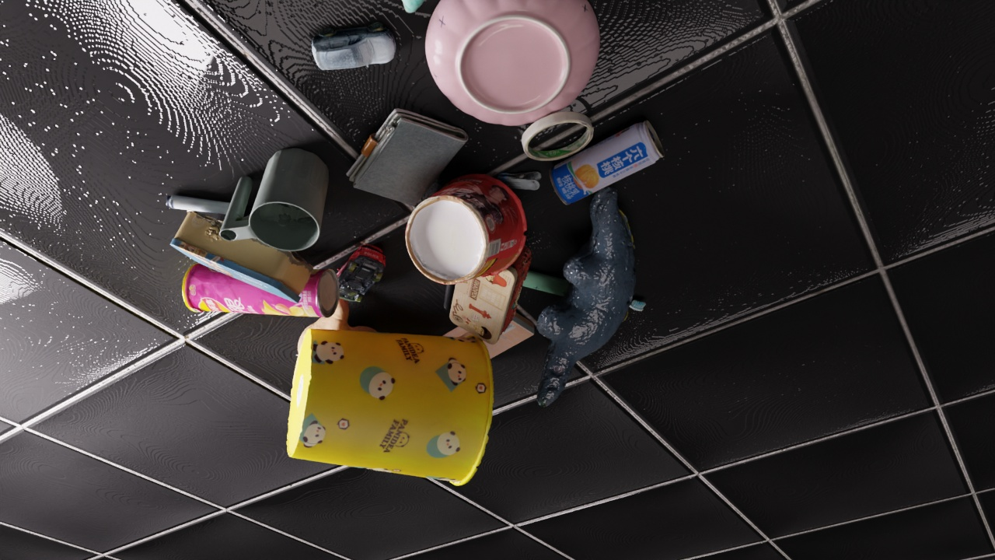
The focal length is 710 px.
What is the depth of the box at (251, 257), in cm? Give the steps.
Edges: (178, 228), (304, 286)
Real span parallel to the image plane ~ 18.3 cm
Span in pixels = sqrt((304 - 178)**2 + (286 - 228)**2) = 139 px
Distance = focal length * real span / span in pixels = 710 * 18.3 / 139 = 93.5 cm
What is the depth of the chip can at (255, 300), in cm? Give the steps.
Edges: (181, 287), (338, 294)
Real span parallel to the image plane ~ 22.3 cm
Span in pixels = sqrt((338 - 181)**2 + (294 - 287)**2) = 157 px
Distance = focal length * real span / span in pixels = 710 * 22.3 / 157 = 100.8 cm
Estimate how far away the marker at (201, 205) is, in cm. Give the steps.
Edges: (166, 200), (228, 209)
Real span parallel to the image plane ~ 8.4 cm
Span in pixels = sqrt((228 - 166)**2 + (209 - 200)**2) = 63 px
Distance = focal length * real span / span in pixels = 710 * 8.4 / 63 = 94.7 cm
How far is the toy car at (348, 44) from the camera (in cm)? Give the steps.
Edges: (312, 56), (396, 41)
Real span parallel to the image plane ~ 9.2 cm
Span in pixels = sqrt((396 - 312)**2 + (56 - 41)**2) = 85 px
Distance = focal length * real span / span in pixels = 710 * 9.2 / 85 = 76.8 cm
